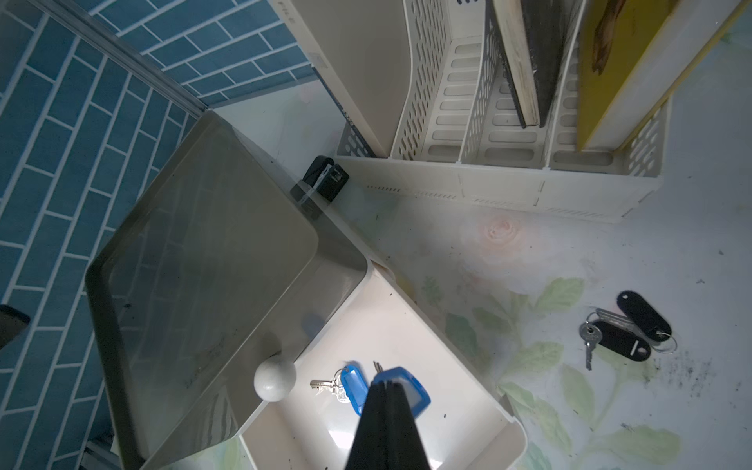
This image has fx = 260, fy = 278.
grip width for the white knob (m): 0.028
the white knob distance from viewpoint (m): 0.182
